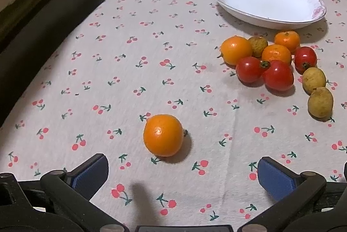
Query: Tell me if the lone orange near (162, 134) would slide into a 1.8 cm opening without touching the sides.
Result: No
